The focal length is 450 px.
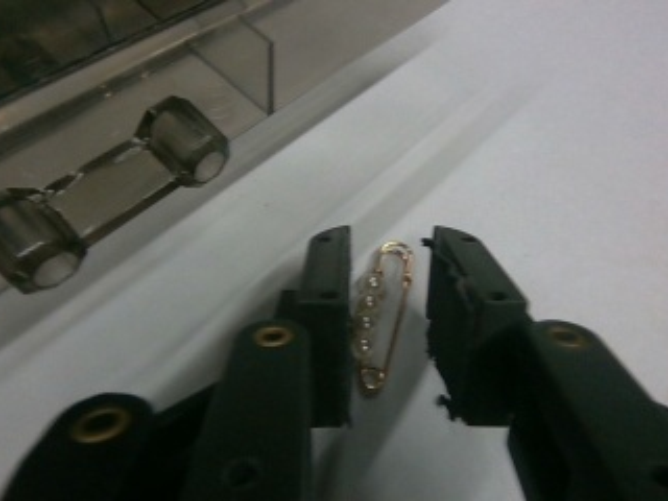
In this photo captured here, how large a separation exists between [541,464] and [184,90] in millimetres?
136

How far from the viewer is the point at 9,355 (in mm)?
100

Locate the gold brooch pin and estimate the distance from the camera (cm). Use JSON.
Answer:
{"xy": [380, 314], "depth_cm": 11.2}

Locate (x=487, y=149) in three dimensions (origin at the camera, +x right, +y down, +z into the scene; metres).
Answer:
(0.049, -0.032, 0.142)

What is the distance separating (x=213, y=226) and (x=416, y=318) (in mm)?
57

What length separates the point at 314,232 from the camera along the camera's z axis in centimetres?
12.2

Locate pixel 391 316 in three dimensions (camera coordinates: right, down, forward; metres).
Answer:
(0.014, 0.016, 0.111)

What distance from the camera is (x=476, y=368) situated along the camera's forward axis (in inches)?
2.90

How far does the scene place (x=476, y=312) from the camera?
0.072m

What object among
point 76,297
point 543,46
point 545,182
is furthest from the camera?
point 543,46

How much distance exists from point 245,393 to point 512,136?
0.124 meters

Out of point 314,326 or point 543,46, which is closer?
point 314,326

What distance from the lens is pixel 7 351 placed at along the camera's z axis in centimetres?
10.1

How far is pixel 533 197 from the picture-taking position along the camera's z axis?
0.134 metres

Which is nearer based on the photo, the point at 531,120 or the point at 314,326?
the point at 314,326

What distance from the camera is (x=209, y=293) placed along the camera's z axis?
0.111m

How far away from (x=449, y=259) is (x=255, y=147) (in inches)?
2.86

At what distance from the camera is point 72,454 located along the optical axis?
0.174 ft
